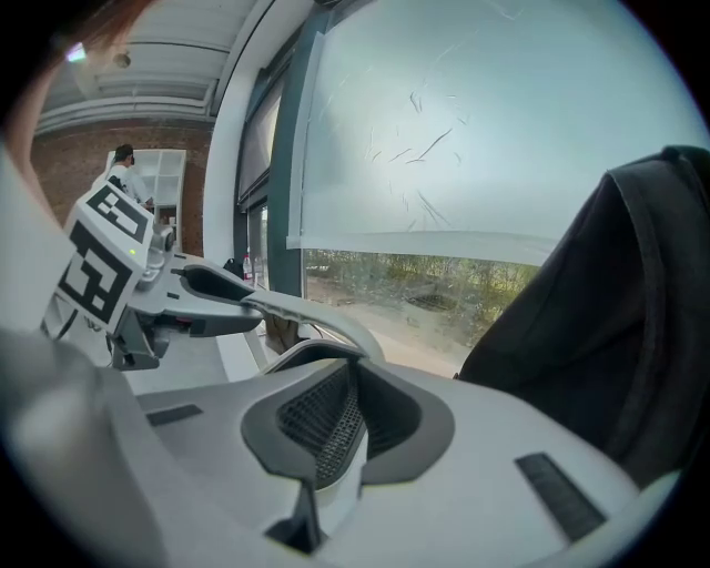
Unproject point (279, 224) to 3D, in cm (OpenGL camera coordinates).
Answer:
(-27.3, 20.3, -57.5)

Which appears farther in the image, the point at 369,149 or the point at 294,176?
the point at 294,176

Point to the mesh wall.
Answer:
[320, 419]

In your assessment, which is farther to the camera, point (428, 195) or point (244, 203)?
point (244, 203)

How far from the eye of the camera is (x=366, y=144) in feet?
1.234

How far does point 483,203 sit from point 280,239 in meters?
0.613

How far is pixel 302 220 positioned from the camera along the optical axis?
0.625 m

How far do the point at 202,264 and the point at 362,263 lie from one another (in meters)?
0.374

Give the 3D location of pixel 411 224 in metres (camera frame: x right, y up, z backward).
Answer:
(0.124, 0.117, -0.337)

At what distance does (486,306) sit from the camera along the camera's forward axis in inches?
10.76

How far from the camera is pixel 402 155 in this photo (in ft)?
1.048

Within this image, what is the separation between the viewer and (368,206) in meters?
0.405

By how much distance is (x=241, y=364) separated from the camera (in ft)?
1.464

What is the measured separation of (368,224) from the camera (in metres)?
0.414

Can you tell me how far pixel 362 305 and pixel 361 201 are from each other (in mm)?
295

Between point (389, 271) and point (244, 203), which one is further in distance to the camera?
point (244, 203)

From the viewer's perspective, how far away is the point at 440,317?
1.116 feet

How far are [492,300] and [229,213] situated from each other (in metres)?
1.627
